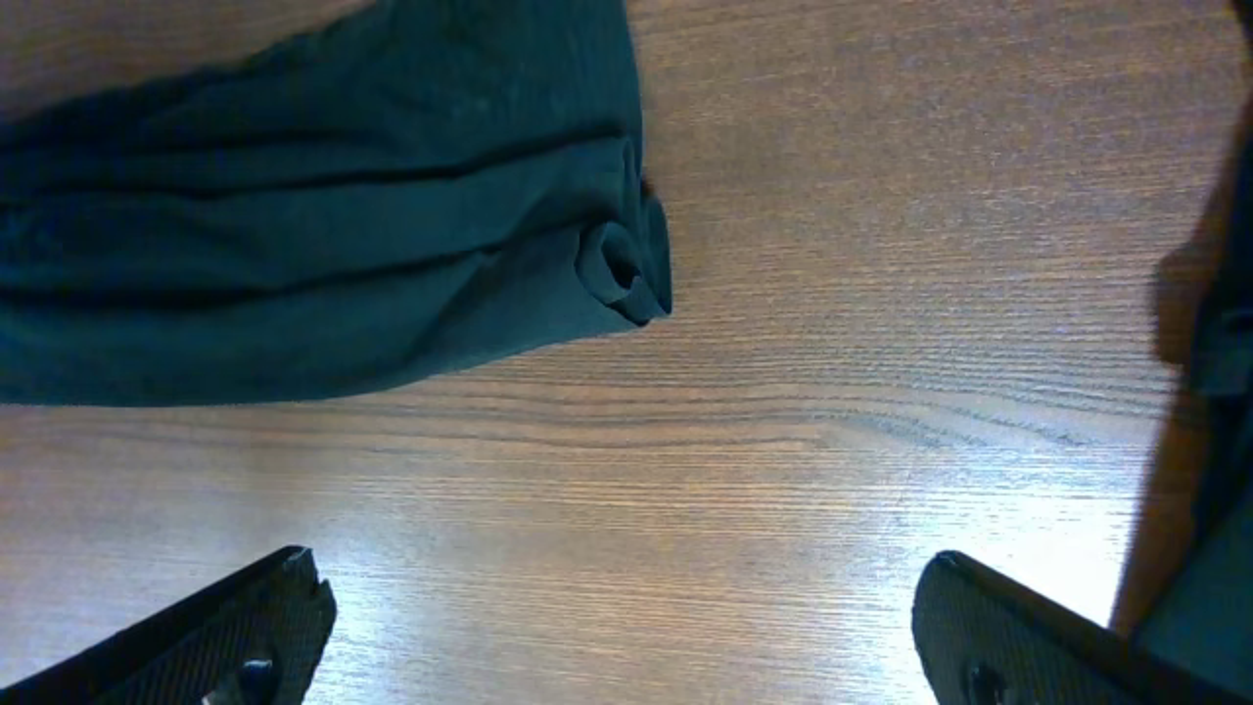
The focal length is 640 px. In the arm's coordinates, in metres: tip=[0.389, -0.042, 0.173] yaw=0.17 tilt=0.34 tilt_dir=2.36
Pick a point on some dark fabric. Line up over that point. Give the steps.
Dark fabric: at (337, 218)
Where the gripper would land: (709, 370)
Gap right in the image ≈ -0.170 m
Gap up in the image ≈ 0.065 m
Image right, in the arm's axes = (cos(yaw), sin(yaw)) = (cos(0.17), sin(0.17)) = (0.986, 0.169)
Image up, in the arm's axes = (-sin(yaw), cos(yaw)) = (-0.169, 0.986)
Move = gap right * image right + gap up * image up = -0.170 * (0.986, 0.169) + 0.065 * (-0.169, 0.986) = (-0.179, 0.035) m
Goal = tip + move = (0.389, -0.042) + (-0.179, 0.035) = (0.210, -0.007) m
Length of the move = sqrt((-0.179)^2 + 0.035^2) = 0.182 m
Lined up already (within 0.02 m)? 0.182 >= 0.02, so no
